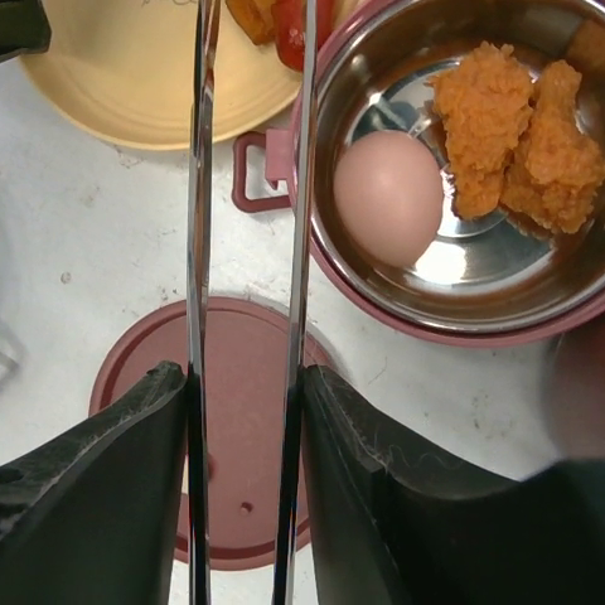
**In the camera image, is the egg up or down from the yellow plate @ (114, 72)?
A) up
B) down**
B

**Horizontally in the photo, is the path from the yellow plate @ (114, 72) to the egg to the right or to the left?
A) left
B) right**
B

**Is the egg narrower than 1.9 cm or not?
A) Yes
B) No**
B

